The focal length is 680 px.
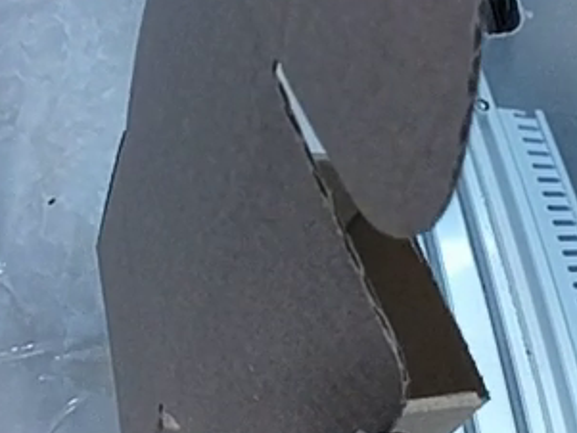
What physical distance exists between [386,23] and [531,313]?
33.1cm

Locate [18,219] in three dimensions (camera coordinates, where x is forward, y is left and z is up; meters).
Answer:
(0.318, 0.134, -0.004)

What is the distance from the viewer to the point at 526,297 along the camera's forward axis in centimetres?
36.4

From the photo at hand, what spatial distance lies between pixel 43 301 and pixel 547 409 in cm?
25.6

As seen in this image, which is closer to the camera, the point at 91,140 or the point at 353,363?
the point at 353,363

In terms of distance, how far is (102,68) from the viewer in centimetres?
38.4

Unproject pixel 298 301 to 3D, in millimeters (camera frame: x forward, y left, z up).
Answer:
(106, -1, -13)

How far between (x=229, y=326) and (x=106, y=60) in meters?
0.29

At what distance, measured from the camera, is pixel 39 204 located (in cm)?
32.6

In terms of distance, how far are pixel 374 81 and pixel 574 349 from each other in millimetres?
335

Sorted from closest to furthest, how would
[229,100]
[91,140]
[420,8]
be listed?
[420,8] → [229,100] → [91,140]

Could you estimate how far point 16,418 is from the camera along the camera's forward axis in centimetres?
26.8

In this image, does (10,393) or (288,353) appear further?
(10,393)

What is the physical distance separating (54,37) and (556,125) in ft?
1.12

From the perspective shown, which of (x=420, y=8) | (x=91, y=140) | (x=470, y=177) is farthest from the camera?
(x=470, y=177)

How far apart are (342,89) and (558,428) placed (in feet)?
1.02

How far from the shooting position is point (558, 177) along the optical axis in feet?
1.38

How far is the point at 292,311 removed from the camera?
0.11 metres

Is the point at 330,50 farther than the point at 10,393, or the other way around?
the point at 10,393

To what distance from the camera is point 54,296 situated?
30.3 cm

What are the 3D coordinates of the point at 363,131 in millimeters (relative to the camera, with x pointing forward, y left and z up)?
(69, -8, 9)

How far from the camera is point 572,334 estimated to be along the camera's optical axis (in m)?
0.36

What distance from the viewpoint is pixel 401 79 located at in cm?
6.0
